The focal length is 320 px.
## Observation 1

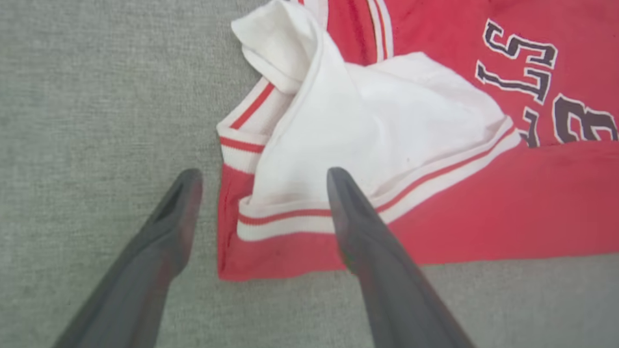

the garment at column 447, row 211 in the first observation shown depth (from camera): 188 mm
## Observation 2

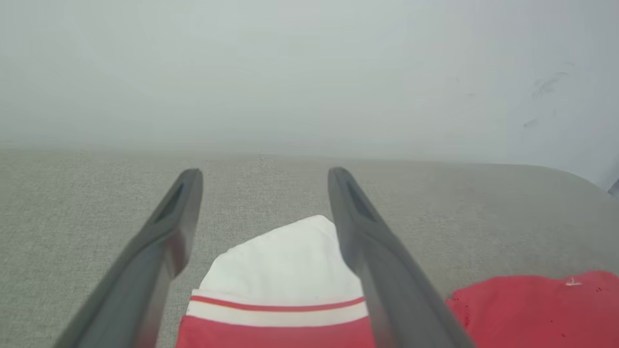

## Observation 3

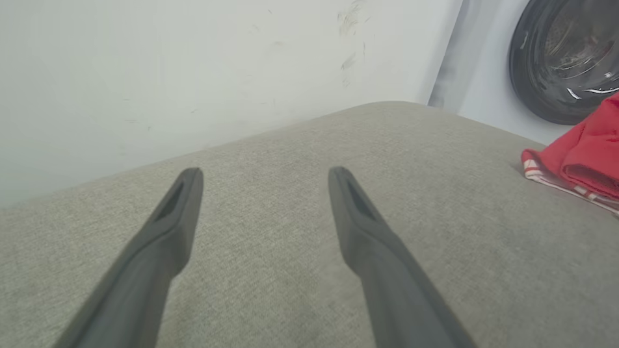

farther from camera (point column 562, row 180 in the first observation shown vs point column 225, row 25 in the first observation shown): Point column 562, row 180 in the first observation shown
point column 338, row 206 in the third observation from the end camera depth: 94 mm
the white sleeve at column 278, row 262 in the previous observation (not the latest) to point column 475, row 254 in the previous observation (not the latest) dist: 213 mm
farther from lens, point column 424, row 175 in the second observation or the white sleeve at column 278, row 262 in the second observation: Point column 424, row 175 in the second observation
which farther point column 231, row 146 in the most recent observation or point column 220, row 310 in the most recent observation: Point column 231, row 146 in the most recent observation
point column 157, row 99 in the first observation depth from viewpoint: 138 mm
